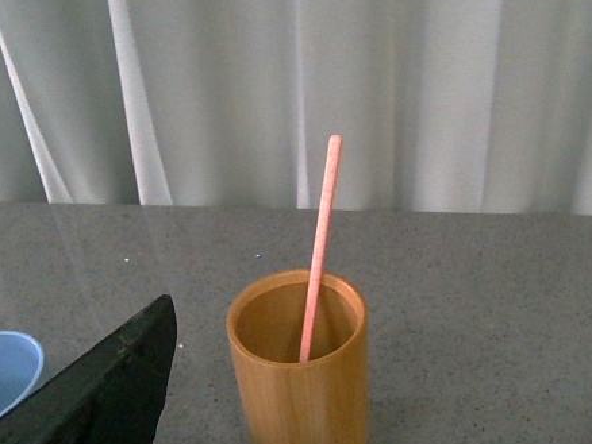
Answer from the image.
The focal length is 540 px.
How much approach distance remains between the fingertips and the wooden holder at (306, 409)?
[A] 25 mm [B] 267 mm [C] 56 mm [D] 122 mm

D

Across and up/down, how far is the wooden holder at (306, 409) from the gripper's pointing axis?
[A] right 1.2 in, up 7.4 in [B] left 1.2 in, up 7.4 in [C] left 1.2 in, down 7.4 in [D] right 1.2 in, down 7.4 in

C

